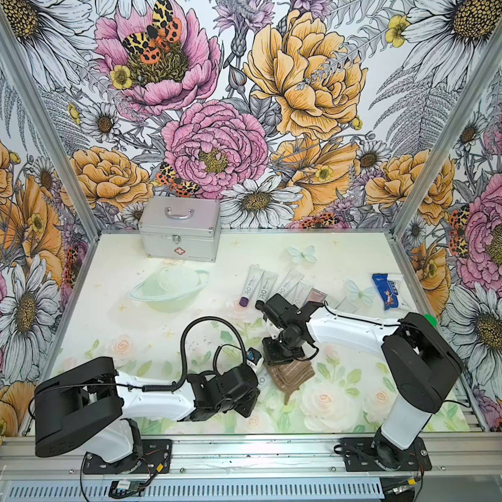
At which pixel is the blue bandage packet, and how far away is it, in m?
(386, 288), 1.030 m
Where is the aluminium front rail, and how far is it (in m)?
(218, 469), 0.743 m
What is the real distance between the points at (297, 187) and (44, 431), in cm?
97.4
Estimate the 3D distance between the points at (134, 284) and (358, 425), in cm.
79.3
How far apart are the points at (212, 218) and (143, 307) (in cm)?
36.5
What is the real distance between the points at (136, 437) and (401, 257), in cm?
107.6
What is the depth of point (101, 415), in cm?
43.4
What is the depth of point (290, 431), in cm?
79.4
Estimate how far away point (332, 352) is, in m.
0.920
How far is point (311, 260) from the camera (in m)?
1.158
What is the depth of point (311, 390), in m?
0.858
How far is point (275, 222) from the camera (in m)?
1.259
